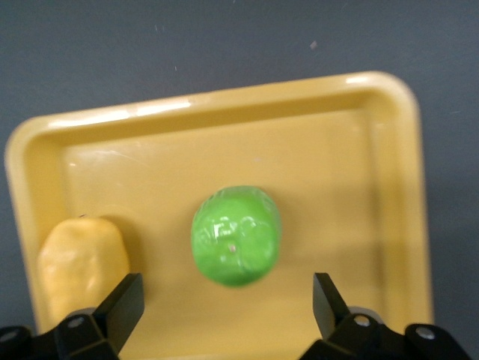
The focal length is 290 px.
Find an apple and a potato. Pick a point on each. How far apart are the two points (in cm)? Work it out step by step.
Apple: pixel (235, 234), depth ≈ 18.0 cm
Potato: pixel (82, 263), depth ≈ 20.7 cm
Offset across the image ≈ 11.3 cm
Depth offset = 20.7 − 18.0 = 2.7 cm
Total distance = √(offset across the image² + depth offset²) = √(11.3² + 2.7²) = 11.6 cm
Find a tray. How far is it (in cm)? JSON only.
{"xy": [224, 112], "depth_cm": 23.4}
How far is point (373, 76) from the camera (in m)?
0.22
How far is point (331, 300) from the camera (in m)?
0.12
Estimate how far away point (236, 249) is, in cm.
17.8
